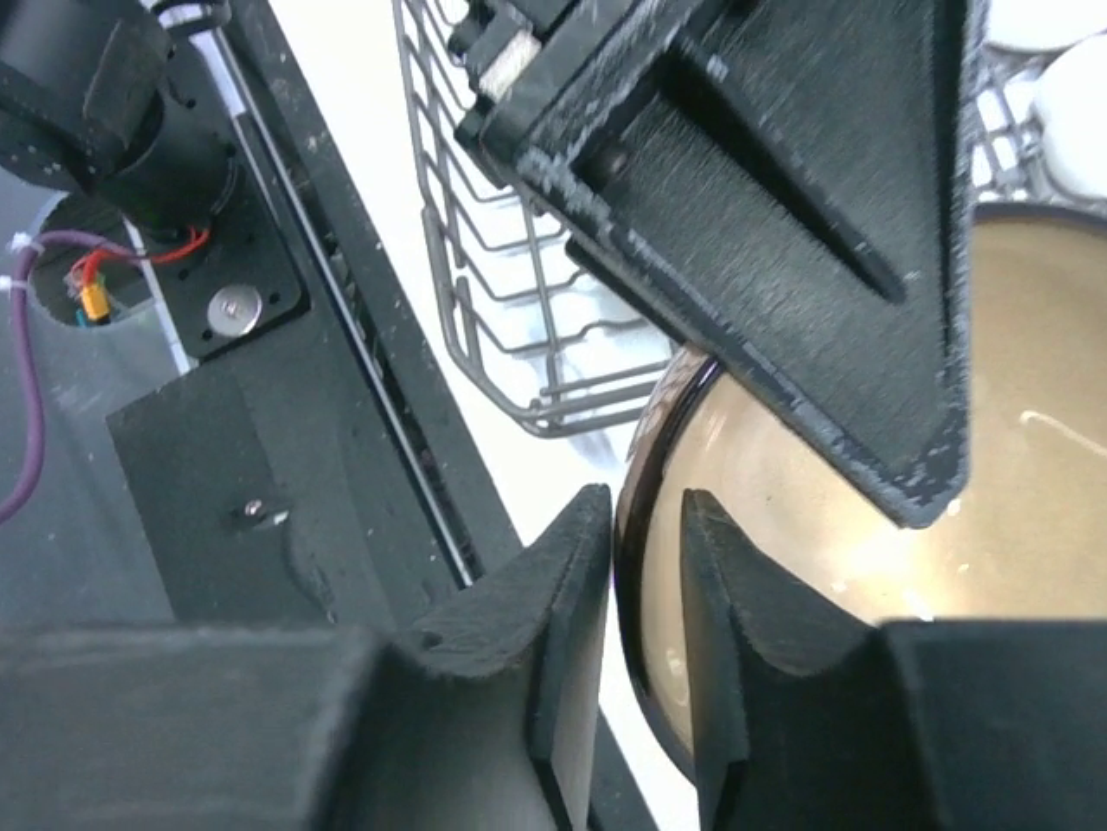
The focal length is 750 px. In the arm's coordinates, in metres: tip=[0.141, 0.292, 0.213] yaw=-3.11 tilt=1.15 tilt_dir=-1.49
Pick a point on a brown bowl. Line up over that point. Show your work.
Brown bowl: pixel (1099, 527)
Going straight down, the gripper lands at: (643, 506)
Offset right in the image ≈ 0.096 m
Offset up in the image ≈ -0.003 m
Image right, in the arm's axes = (cos(yaw), sin(yaw)) = (cos(-3.11), sin(-3.11)) = (-1.000, -0.032)
Image up, in the arm's axes = (-sin(yaw), cos(yaw)) = (0.032, -1.000)
Move = offset right × image right + offset up × image up = 0.096 × (-1.000, -0.032) + (-0.003) × (0.032, -1.000) = (-0.096, 0.000) m
Goal = tip + move = (0.141, 0.292) + (-0.096, 0.000) = (0.045, 0.292) m
Distance to move = √((-0.096)² + 0.000²) = 0.096 m
Lined up before moving (within 0.02 m)? 0.096 ≥ 0.02, so no
